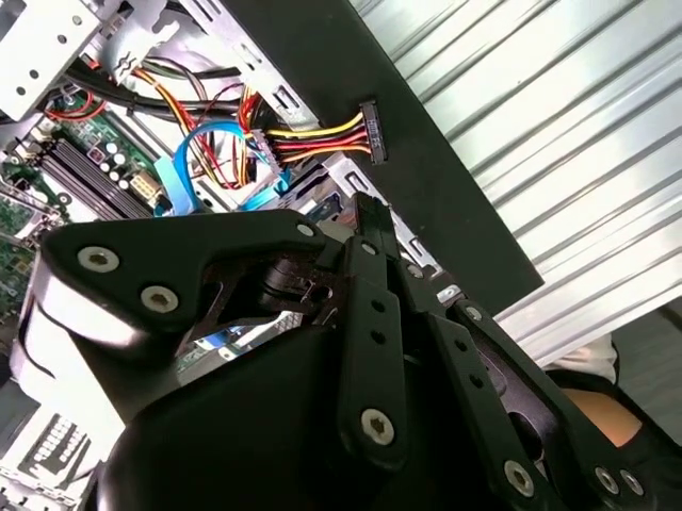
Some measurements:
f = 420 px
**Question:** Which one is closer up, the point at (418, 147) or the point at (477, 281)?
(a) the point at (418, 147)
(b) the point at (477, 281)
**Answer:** a

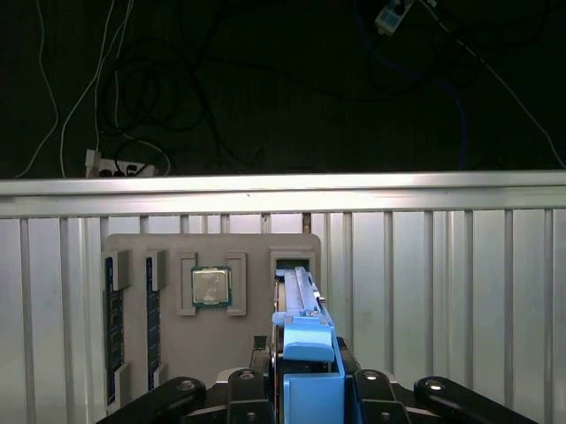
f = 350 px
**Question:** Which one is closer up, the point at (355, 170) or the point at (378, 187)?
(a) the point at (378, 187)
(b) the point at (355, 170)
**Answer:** a

